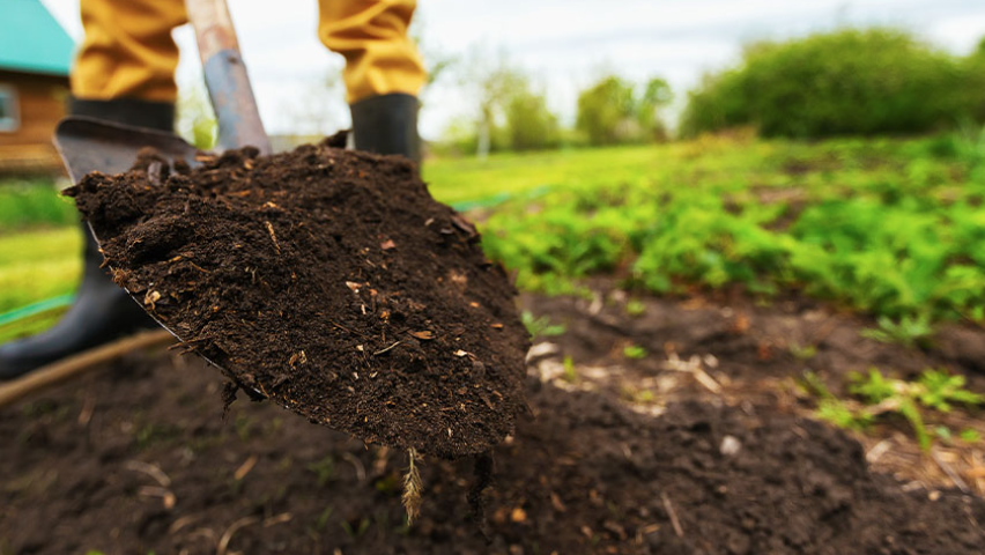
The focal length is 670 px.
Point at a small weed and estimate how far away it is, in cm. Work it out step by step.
Location: (893, 401)
Opposite edges: (807, 387), (983, 401)
Span in pixels = sqrt((983 - 807)^2 + (401 - 387)^2) = 177 px
Actual span ≈ 22.0 cm
Depth = focal length * actual span / span in pixels = 670 * 22.0 / 177 = 83.3 cm
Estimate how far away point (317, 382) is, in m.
0.491
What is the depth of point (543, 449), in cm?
70.2
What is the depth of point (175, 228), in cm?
53.1
